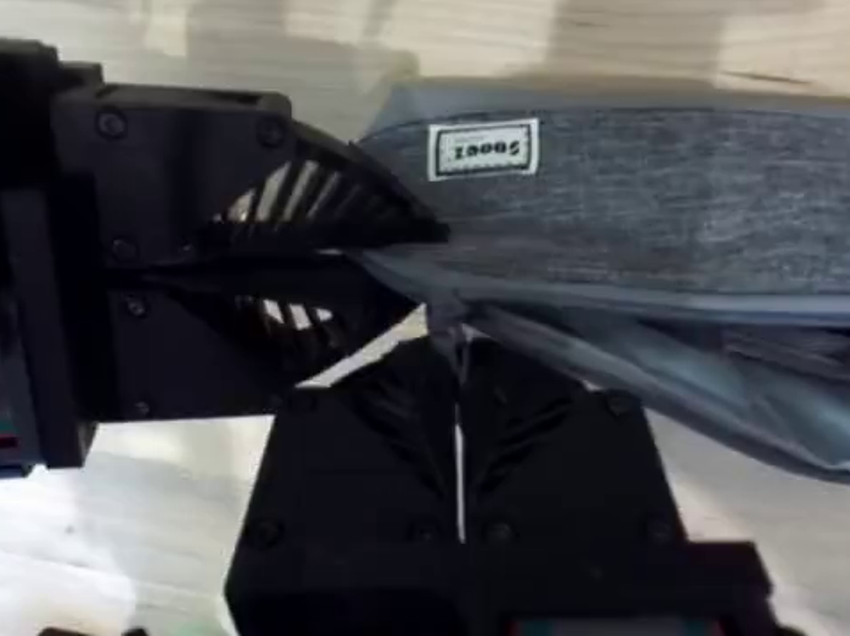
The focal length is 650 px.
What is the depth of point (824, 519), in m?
0.304
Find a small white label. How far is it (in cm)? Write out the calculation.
Position in the image: (477, 148)
Edge pixels: (429, 153), (538, 146)
Apparent size = √((538 − 429)² + (153 − 146)²) = 109 px
Actual size ≈ 3.6 cm
Distance = focal length × actual size ÷ apparent size = 650 × 3.6 ÷ 109 = 21.5 cm
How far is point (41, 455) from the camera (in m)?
0.157
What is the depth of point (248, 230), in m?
0.175
